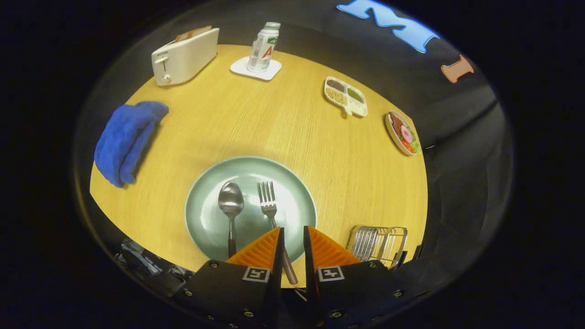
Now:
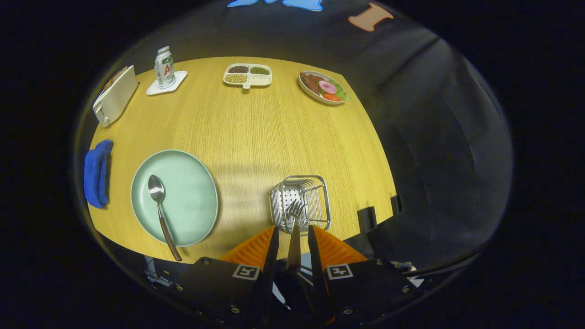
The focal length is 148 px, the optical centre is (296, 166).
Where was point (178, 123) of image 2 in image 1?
[270, 124]
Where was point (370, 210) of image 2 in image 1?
[404, 253]
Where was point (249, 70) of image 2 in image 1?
[346, 91]
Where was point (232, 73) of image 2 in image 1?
[331, 87]
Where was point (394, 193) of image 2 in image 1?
[420, 243]
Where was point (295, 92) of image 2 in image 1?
[381, 131]
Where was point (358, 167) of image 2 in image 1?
[409, 218]
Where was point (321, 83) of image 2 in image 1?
[402, 128]
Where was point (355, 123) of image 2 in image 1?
[416, 176]
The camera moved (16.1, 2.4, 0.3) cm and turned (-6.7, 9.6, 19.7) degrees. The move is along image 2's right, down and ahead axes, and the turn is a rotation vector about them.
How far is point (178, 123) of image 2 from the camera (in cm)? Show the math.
In image 1: (270, 124)
Lens distortion: too large to triangulate
Depth by eye ≈ 26.0 cm
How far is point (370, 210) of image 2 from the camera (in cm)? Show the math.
In image 1: (404, 253)
Lens distortion: too large to triangulate
Depth by eye ≈ 36.0 cm
